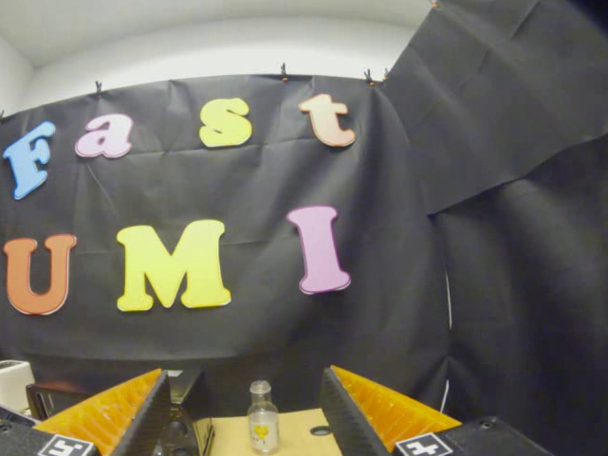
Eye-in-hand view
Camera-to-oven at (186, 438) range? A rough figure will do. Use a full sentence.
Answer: Along the camera's viewing axis, the oven at (186, 438) is 15 inches out.
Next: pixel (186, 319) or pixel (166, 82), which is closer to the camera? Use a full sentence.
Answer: Looking at pixel (186, 319) and pixel (166, 82), the camera sits closer to pixel (186, 319).
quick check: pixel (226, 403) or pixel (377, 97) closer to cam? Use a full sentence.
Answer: Comparing pixel (226, 403) and pixel (377, 97), the smaller distance from the camera belongs to pixel (226, 403).
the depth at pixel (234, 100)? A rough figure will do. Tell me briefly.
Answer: The photo places pixel (234, 100) at a depth of 43 inches.
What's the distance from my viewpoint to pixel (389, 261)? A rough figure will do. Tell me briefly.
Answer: The distance between the lens and pixel (389, 261) is 38 inches.
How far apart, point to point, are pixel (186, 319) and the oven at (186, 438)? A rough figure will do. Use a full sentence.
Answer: As the crow flies, pixel (186, 319) to the oven at (186, 438) is 19 inches.
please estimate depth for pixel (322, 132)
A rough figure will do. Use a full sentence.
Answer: Seen from the camera, pixel (322, 132) lies at a depth of 43 inches.
